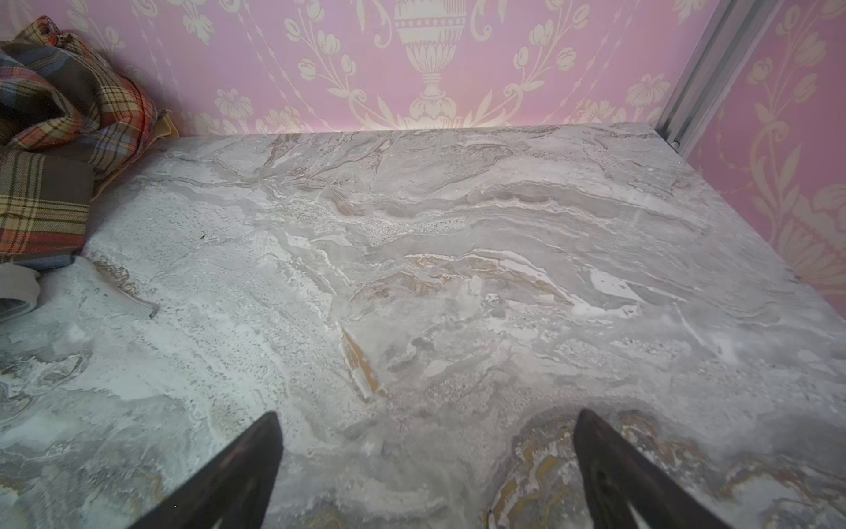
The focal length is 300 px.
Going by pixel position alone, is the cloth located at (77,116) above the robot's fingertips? Yes
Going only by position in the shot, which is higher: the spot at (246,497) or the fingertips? The fingertips
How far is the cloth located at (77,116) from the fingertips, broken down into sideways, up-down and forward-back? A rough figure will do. Left by 13 inches, up by 3 inches, forward by 10 inches
